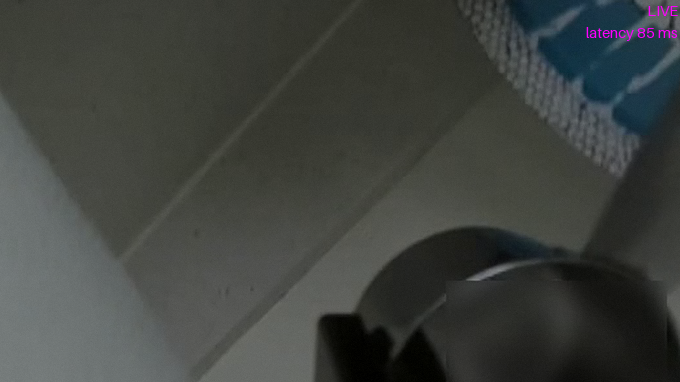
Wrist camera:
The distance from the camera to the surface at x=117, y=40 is five hundred twenty millimetres.
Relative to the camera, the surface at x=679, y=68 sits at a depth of four hundred sixty-one millimetres.
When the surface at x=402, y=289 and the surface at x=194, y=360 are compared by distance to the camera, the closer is the surface at x=402, y=289.
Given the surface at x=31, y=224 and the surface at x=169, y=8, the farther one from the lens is the surface at x=169, y=8.
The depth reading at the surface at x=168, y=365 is two hundred sixty-three millimetres.
